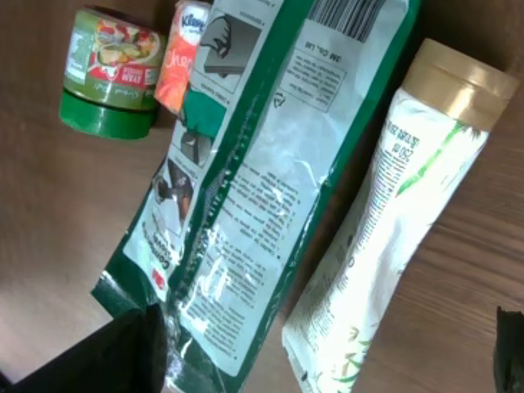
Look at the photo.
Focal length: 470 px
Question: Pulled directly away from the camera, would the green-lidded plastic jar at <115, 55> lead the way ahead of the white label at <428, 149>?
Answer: Yes

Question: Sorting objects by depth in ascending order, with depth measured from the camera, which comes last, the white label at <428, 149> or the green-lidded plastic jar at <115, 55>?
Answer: The green-lidded plastic jar

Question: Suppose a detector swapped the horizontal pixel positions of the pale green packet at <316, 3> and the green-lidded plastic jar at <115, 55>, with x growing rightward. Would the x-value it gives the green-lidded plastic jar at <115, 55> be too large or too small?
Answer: Too large

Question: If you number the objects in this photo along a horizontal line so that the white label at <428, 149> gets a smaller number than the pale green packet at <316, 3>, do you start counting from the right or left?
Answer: Right

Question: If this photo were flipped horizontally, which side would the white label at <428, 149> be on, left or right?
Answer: Left

